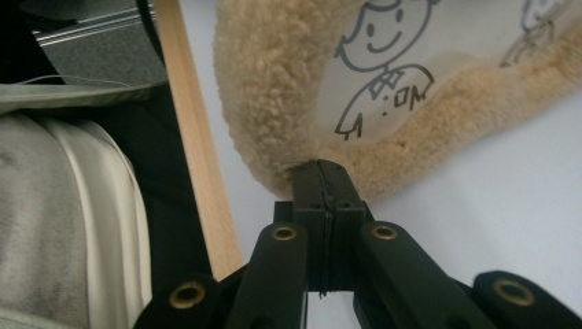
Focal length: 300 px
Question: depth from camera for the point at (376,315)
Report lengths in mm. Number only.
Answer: 66

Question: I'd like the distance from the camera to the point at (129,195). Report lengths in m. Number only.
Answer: 0.208

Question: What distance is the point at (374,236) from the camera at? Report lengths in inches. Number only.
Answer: 2.8

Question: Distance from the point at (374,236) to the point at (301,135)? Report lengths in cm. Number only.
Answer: 4.4

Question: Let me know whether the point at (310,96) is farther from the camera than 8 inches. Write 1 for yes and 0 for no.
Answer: 0

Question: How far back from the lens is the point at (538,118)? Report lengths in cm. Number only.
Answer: 17.5

